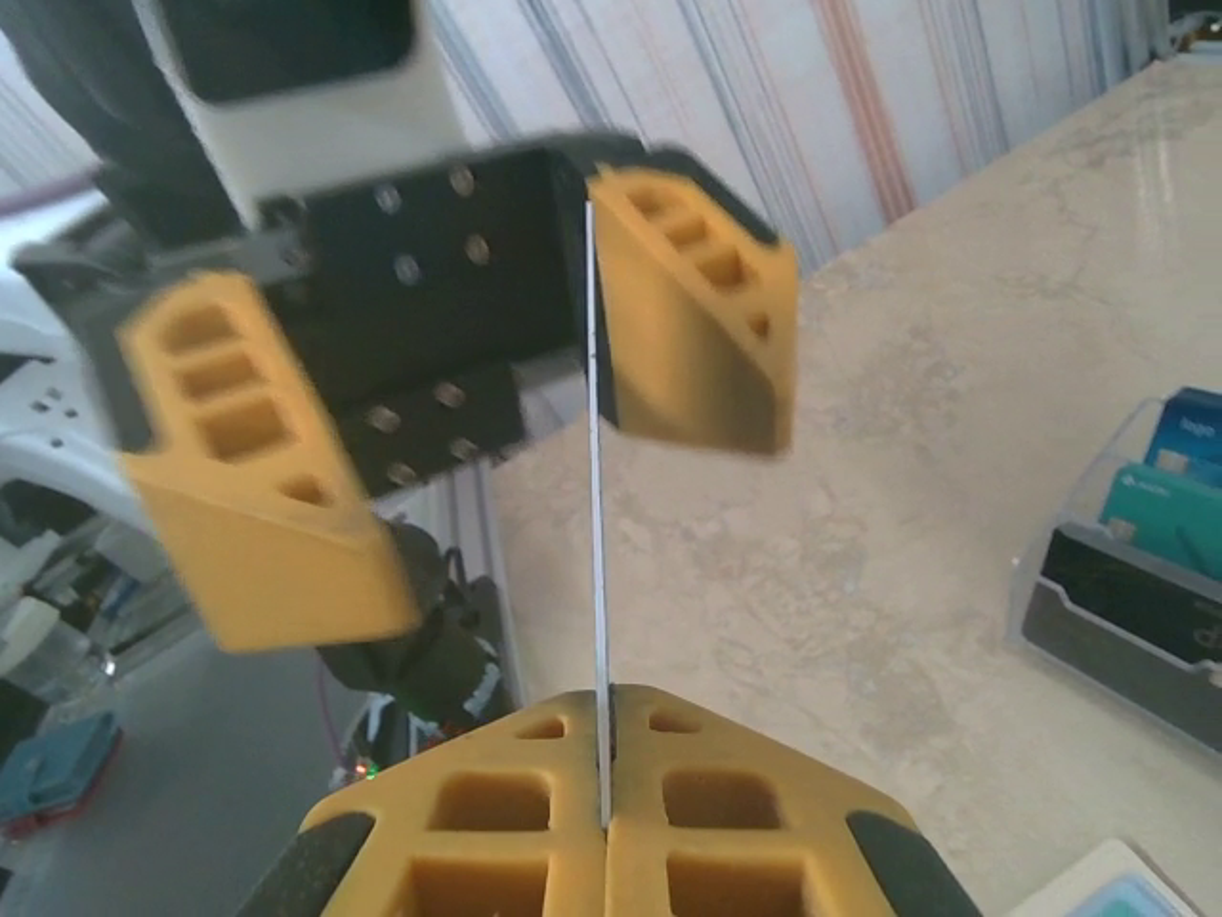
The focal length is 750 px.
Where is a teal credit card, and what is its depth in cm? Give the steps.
Location: (1159, 511)
Edges: (1158, 554), (1185, 479)
Apparent size = sqrt((1185 - 1158)^2 + (554 - 479)^2) = 80 px
Physical size: about 3.3 cm
Distance = focal length * physical size / apparent size = 750 * 3.3 / 80 = 30.9 cm
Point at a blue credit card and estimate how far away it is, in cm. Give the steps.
Location: (1186, 447)
Edges: (1182, 473), (1209, 392)
Apparent size = sqrt((1209 - 1182)^2 + (473 - 392)^2) = 85 px
Physical size: about 3.6 cm
Distance = focal length * physical size / apparent size = 750 * 3.6 / 85 = 31.8 cm
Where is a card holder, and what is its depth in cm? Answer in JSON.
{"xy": [1100, 606], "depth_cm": 31.1}
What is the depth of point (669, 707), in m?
0.085
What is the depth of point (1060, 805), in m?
0.301
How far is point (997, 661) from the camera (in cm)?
35.5
